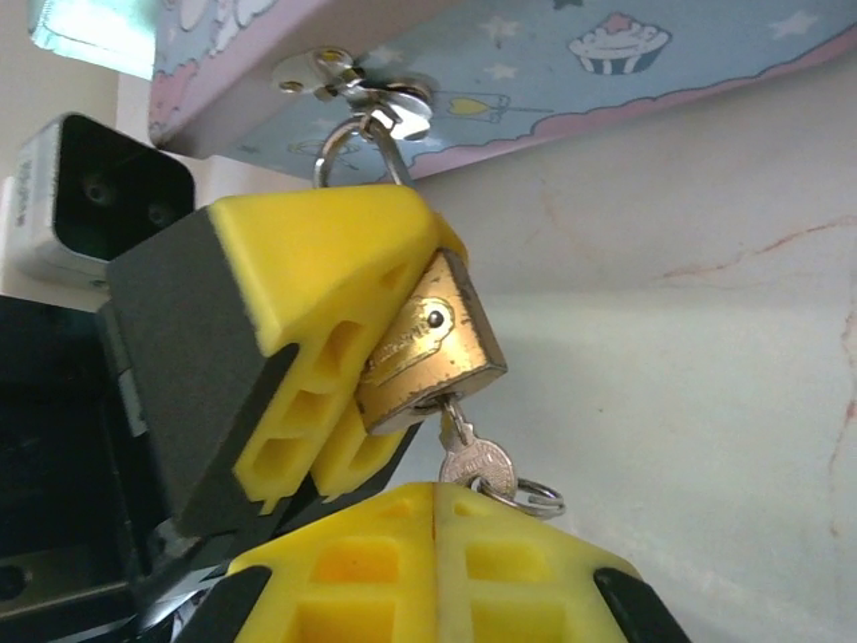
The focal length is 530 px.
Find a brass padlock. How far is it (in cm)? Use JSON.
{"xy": [438, 351], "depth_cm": 9.2}
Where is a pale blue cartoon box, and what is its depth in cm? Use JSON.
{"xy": [530, 73], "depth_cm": 10.8}
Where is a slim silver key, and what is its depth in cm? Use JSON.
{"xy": [472, 458], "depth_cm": 9.9}
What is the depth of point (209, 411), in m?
0.09
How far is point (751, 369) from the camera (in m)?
0.11
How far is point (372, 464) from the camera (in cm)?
12.0
